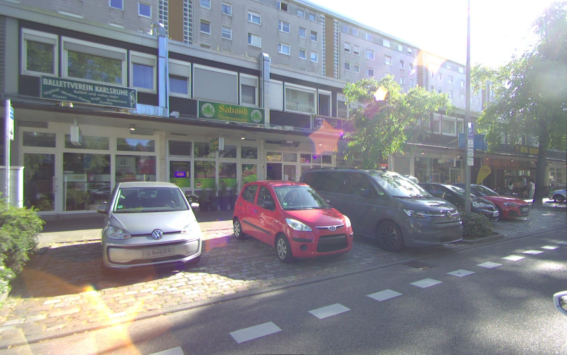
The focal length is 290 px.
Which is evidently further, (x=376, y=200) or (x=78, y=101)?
(x=78, y=101)

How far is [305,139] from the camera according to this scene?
1572cm

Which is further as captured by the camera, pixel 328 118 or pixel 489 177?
pixel 489 177

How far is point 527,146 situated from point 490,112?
1358 cm

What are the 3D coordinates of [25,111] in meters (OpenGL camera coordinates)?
(-8.27, 2.06, -9.23)

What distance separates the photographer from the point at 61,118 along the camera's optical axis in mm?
10536

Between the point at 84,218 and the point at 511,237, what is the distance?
14.1 m

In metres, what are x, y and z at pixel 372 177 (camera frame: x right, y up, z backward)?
(2.17, 0.04, -7.26)

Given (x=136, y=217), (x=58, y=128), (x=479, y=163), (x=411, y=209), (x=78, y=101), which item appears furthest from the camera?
(x=479, y=163)

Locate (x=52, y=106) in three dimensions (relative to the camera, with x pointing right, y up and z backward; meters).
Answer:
(-7.04, 2.13, -8.78)

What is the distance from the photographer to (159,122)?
10.9 meters

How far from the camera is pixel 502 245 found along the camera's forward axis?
277 inches

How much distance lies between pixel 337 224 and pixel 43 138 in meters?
11.1

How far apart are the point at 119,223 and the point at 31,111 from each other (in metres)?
7.38

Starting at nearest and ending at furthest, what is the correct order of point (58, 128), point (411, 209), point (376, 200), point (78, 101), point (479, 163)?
1. point (411, 209)
2. point (376, 200)
3. point (78, 101)
4. point (58, 128)
5. point (479, 163)

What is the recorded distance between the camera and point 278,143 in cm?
1541

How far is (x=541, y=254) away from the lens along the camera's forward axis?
20.3 feet

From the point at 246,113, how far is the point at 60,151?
7.02 metres

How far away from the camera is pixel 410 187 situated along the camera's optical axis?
25.5 ft

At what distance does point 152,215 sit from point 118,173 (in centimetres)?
794

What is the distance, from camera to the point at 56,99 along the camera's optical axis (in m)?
9.17

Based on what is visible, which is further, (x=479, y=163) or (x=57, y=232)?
(x=479, y=163)

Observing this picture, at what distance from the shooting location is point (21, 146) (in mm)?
10104
